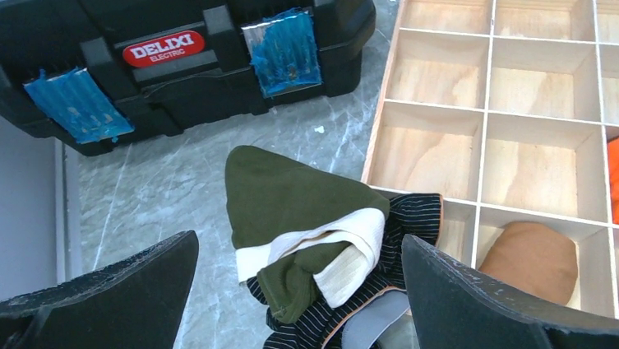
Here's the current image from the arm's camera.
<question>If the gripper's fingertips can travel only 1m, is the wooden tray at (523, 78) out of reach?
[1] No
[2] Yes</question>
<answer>[1]</answer>
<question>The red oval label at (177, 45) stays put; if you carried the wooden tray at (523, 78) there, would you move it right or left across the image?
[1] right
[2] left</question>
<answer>[2]</answer>
